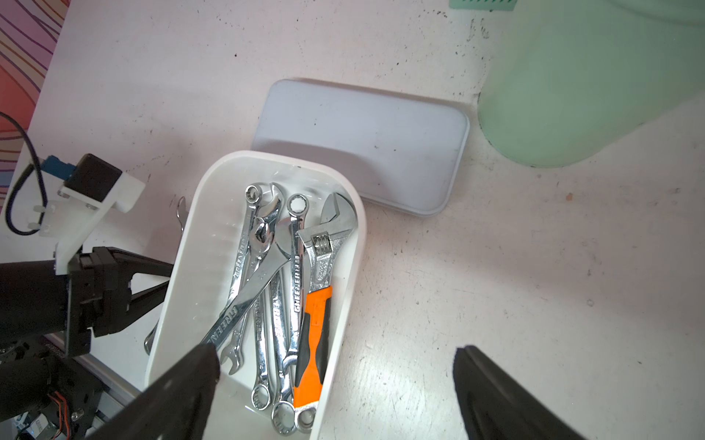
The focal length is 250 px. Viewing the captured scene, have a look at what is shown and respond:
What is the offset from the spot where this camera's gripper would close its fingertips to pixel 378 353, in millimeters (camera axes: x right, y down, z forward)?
(32, 67, 136)

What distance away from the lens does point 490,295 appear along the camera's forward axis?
21.2 cm

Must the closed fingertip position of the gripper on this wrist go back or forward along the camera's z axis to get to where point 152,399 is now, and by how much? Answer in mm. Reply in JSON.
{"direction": "back", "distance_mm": 29}

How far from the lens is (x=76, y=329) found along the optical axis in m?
0.197

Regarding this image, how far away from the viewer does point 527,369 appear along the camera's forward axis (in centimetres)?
19.9

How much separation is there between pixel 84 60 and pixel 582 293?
737mm

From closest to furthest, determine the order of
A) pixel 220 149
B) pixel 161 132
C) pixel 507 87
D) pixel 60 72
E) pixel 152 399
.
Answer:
1. pixel 152 399
2. pixel 507 87
3. pixel 220 149
4. pixel 161 132
5. pixel 60 72

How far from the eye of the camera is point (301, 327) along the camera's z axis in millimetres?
243

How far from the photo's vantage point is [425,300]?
0.740ft

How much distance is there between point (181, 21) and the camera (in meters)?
0.365

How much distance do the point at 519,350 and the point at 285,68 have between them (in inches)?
14.22

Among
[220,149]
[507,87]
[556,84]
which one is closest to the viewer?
[556,84]

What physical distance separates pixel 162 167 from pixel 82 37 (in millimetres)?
327

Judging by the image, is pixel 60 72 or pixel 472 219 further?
pixel 60 72

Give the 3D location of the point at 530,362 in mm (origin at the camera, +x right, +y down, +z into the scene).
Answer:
(151, 108, 199)

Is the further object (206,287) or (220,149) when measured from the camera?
(220,149)

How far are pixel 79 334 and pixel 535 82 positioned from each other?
36.9cm

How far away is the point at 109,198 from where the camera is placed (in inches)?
8.71

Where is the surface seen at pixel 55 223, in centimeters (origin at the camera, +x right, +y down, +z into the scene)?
(-23.6, 0.3, 20.3)

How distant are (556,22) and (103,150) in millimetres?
532

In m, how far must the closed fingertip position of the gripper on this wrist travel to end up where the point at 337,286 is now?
0.154

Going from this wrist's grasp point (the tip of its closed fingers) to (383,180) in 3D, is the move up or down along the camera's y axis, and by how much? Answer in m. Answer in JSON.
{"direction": "up", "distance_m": 0.084}

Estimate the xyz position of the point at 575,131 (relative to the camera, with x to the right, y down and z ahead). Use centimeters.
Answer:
(14.7, -5.2, 15.6)

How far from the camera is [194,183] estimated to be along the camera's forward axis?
31.5 centimetres

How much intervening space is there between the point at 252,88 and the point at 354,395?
34.2cm

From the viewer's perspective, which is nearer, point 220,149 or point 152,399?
point 152,399

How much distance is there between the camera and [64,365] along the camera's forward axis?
1.054 feet
